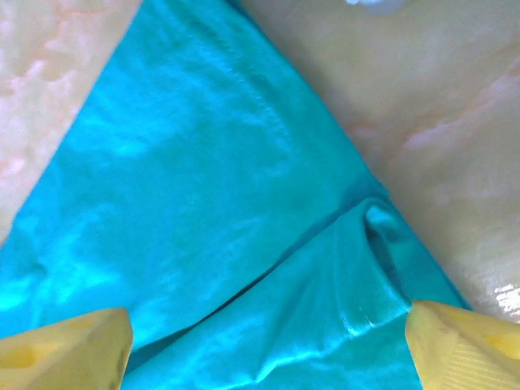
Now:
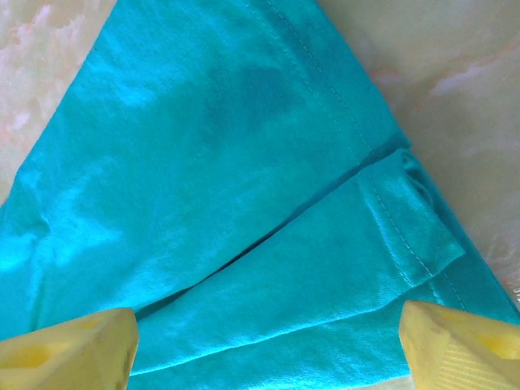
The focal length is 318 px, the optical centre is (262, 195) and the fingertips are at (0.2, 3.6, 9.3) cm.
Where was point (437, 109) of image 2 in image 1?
[411, 161]
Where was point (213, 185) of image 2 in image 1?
[206, 231]
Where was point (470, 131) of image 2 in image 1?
[442, 181]
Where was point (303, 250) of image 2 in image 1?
[292, 292]
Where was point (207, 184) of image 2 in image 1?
[200, 230]
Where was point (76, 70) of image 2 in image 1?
[70, 120]
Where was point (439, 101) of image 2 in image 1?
[413, 154]
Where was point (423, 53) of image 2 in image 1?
[395, 111]
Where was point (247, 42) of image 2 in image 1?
[231, 101]
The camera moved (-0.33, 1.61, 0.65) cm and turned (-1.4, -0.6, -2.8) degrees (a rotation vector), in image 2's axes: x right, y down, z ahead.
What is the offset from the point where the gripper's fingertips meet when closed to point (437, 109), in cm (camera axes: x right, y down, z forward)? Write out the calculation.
In image 1: (411, 161)
Lens distortion: small
With the camera's turn undone = (411, 161) rotated by (1.4, 0.6, 2.8) degrees = (417, 160)
Disparity in y = 160 - 109 = 51 px
Pixels from centre = 160 - 195 = -35 px
Depth = (focal length × move down - pixels from centre × move ahead) / disparity = (318 × 1.61 - (-35) × 0.65) / 51 = (511.98 - (-22.75)) / 51 = 534.73 / 51 = 10.5 cm
Right of the camera = (x - centre x) × depth / focal length = (437 - 262) × 10.5 / 318 = 5.8 cm
Down from the camera = (y - centre y) × depth / focal length = (109 - 195) × 10.5 / 318 = -2.8 cm
Offset = (right, down, depth) - fingertips = (5.8, -2.8, 10.5) - (0.2, 3.6, 9.3) = (5.6, -6.4, 1.2) cm
Is that point where the fingertips would close? no
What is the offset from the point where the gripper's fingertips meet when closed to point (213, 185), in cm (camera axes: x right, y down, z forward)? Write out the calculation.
In image 1: (206, 231)
Lens distortion: small
With the camera's turn undone = (206, 231) rotated by (1.4, 0.6, 2.8) degrees = (208, 220)
Disparity in y = 220 - 185 = 35 px
Pixels from centre = 220 - 195 = 25 px
Depth = (focal length × move down - pixels from centre × move ahead) / disparity = (318 × 1.61 - 25 × 0.65) / 35 = (511.98 - 16.25) / 35 = 495.73 / 35 = 14.2 cm
Right of the camera = (x - centre x) × depth / focal length = (213 - 262) × 14.2 / 318 = -2.2 cm
Down from the camera = (y - centre y) × depth / focal length = (185 - 195) × 14.2 / 318 = -0.4 cm
Offset = (right, down, depth) - fingertips = (-2.2, -0.4, 14.2) - (0.2, 3.6, 9.3) = (-2.4, -4.0, 4.9) cm
Is that point where the fingertips would close? no
